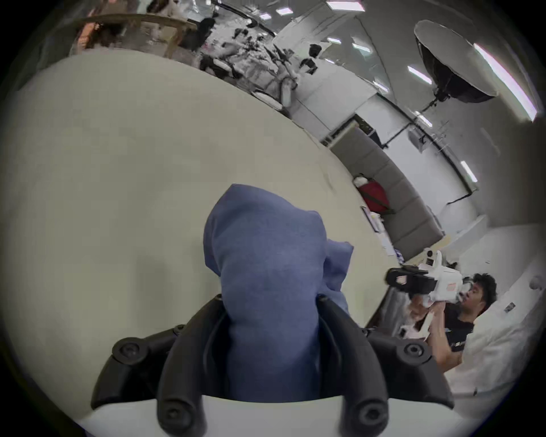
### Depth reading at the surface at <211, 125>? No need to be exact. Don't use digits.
Twenty-nine centimetres.

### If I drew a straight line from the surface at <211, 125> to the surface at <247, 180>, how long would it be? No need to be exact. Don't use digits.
Sixteen centimetres.

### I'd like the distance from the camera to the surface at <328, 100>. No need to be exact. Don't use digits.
Two hundred forty-six centimetres.

